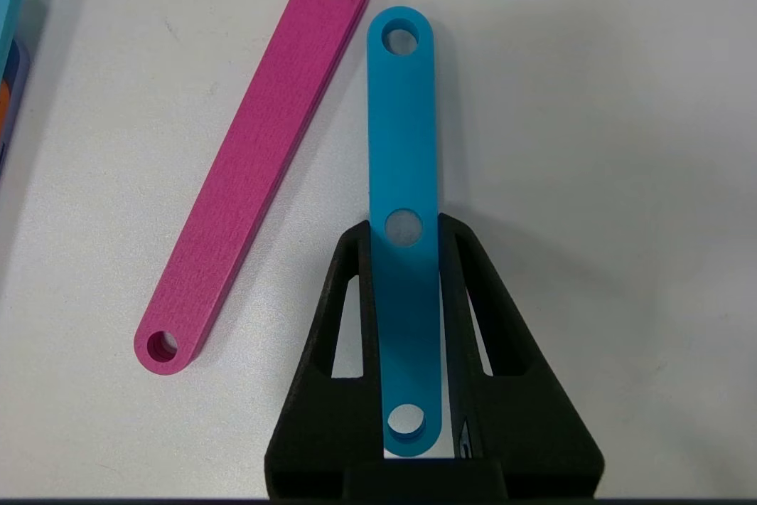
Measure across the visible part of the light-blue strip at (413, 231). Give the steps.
Real size ≈ 1.8 cm
Opposite edges: (371, 232), (437, 231)
Size in pixels = √((437 − 371)² + (232 − 231)²) = 66 px
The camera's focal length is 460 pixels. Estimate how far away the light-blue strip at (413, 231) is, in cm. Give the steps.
Distance from the camera = focal length × real size ÷ size in pixels = 460 × 1.8 ÷ 66 = 12.5 cm
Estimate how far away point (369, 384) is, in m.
0.084
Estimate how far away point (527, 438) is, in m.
0.074
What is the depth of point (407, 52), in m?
0.131
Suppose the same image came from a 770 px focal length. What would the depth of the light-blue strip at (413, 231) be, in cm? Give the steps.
Distance from the camera = focal length × real size ÷ size in pixels = 770 × 1.8 ÷ 66 = 21.0 cm
